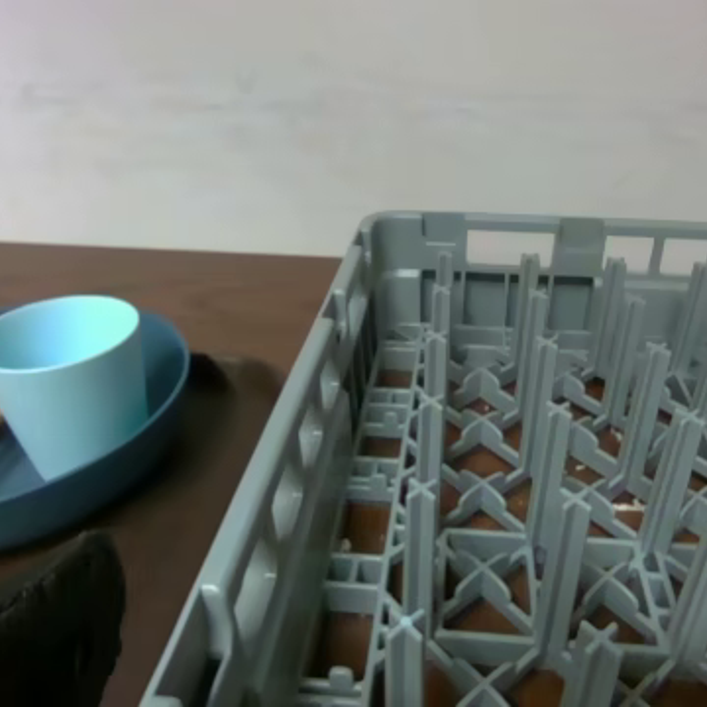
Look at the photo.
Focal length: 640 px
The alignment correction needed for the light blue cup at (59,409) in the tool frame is 16.6 cm to the left and 7.5 cm down.
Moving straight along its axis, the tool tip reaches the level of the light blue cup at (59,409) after 18.1 cm.
